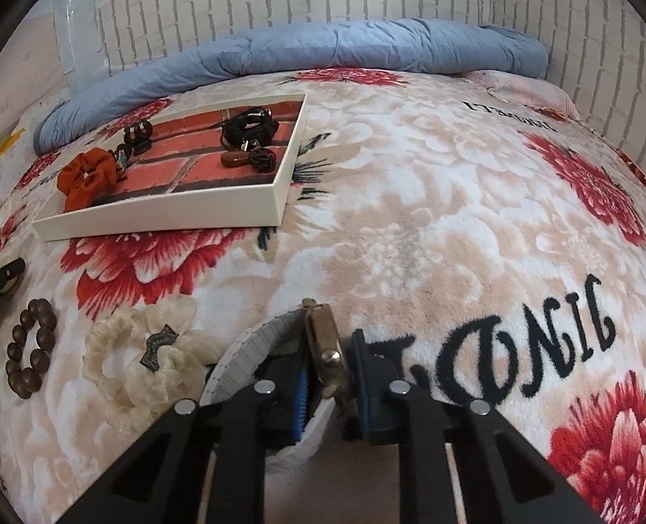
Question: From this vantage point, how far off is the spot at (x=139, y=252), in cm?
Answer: 17.3

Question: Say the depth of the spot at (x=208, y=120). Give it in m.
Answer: 0.326

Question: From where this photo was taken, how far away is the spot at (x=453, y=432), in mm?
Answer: 61

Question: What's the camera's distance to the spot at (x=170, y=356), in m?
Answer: 0.099

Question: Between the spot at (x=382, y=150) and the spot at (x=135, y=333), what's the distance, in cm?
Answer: 25.3

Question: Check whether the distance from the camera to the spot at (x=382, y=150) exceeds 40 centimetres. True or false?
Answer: false

